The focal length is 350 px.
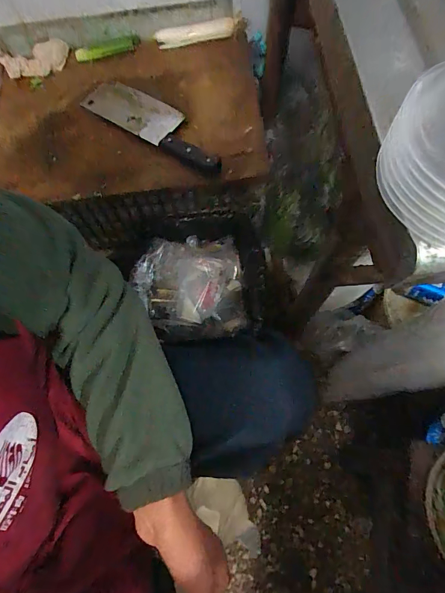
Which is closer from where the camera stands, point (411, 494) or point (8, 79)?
point (8, 79)

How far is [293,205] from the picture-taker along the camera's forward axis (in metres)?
0.676

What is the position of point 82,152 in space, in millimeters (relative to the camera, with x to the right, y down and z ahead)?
(-242, -250, 607)

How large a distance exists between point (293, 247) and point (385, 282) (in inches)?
9.35

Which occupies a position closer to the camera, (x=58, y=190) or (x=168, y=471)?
(x=168, y=471)

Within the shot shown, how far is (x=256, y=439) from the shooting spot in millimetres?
874

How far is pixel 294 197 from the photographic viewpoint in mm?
664

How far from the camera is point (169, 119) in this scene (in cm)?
57.2

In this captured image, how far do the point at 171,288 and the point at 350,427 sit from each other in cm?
54.9

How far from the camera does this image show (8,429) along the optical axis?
1.059ft

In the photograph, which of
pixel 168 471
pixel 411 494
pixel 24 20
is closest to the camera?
pixel 168 471

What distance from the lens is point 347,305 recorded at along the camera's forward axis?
0.874 meters

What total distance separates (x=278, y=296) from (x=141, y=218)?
35.2 cm

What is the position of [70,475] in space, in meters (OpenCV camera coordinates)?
(-0.183, 0.215, 0.420)

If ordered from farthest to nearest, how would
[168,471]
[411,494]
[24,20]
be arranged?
1. [411,494]
2. [24,20]
3. [168,471]

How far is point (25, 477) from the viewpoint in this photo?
35.3cm

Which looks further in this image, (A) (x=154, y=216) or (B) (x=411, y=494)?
(B) (x=411, y=494)

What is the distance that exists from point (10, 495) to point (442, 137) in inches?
17.35

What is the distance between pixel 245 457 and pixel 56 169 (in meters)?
0.747

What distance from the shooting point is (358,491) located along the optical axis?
0.788 meters

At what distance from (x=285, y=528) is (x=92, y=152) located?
875 mm

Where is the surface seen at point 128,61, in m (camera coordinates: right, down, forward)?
(-0.174, -0.433, 0.646)

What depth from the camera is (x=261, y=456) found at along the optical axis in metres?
0.856
